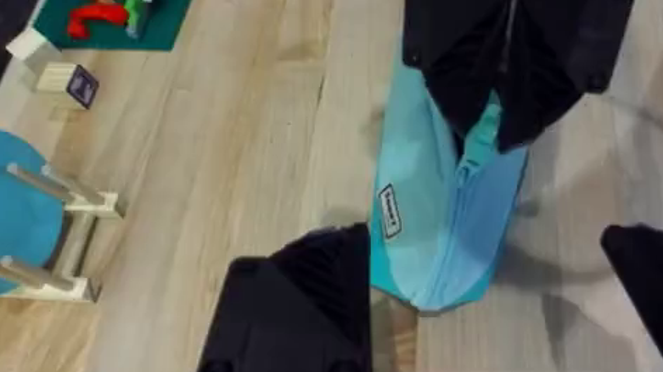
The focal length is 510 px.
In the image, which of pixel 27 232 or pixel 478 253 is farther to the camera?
pixel 27 232

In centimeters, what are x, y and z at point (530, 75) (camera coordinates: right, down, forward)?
(8.6, -4.8, 21.6)

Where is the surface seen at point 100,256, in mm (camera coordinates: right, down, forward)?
(-175, 54, 404)

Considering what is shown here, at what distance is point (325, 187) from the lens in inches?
15.29

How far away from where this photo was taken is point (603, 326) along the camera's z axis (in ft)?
0.99

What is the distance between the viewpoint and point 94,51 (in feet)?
1.66

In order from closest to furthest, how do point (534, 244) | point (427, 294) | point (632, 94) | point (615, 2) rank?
1. point (615, 2)
2. point (427, 294)
3. point (534, 244)
4. point (632, 94)

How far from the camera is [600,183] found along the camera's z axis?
342 mm

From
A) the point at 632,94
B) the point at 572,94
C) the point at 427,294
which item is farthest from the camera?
the point at 632,94

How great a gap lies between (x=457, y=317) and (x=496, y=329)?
0.083 ft

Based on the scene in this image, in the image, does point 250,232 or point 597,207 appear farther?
point 250,232

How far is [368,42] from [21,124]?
12.55 inches

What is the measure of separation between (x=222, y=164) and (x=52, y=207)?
12.8cm

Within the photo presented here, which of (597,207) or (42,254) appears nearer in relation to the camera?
(597,207)

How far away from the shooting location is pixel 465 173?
0.26m

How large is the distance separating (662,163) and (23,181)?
1.474ft

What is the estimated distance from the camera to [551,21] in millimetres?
193

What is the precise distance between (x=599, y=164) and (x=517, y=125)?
0.15 metres

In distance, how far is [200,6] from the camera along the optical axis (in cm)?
50.4

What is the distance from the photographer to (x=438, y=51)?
0.711 feet

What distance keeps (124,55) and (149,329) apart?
263 millimetres

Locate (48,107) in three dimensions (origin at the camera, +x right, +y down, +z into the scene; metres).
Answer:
(-0.254, -0.071, 0.486)

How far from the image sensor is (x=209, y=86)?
0.46 metres
